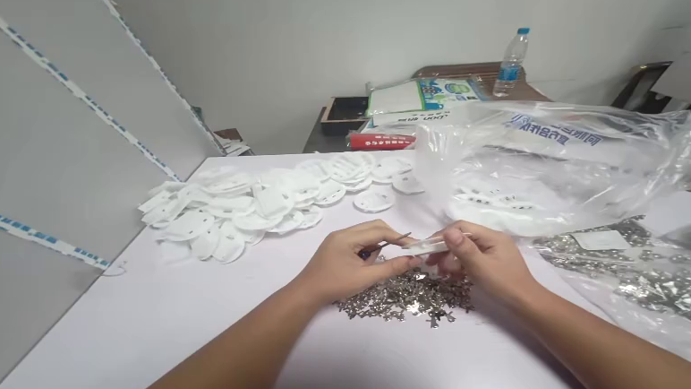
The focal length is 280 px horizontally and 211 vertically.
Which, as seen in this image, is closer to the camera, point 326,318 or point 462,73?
point 326,318

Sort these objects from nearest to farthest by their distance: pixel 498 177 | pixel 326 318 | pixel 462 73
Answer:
pixel 326 318
pixel 498 177
pixel 462 73

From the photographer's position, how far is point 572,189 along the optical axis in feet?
1.379

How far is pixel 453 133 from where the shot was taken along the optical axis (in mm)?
314

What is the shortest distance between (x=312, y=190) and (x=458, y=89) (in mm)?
858

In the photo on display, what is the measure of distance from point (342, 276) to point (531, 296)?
170 millimetres

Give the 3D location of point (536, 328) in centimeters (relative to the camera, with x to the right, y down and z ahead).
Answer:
(17.1, 15.7, 21.2)

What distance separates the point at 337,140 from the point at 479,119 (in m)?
0.571

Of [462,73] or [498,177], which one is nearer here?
[498,177]

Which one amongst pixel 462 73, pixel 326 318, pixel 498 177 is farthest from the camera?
pixel 462 73

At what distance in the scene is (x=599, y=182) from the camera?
1.281 ft

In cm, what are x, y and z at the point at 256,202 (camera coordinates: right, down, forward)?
(-13.5, 1.9, 45.6)

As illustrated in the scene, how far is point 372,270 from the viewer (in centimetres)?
25.0

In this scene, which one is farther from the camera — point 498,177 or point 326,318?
point 498,177

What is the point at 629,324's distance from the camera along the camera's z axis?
0.794ft

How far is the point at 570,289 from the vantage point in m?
0.287

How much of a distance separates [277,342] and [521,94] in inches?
48.27

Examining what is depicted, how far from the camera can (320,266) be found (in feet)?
0.837

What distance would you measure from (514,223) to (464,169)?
19.1cm

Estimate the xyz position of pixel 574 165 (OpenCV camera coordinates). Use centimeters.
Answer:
(36.6, -6.1, 42.9)

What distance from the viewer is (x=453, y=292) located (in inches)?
12.00

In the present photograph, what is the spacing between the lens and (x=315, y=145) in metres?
0.963

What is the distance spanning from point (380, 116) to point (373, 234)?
758mm
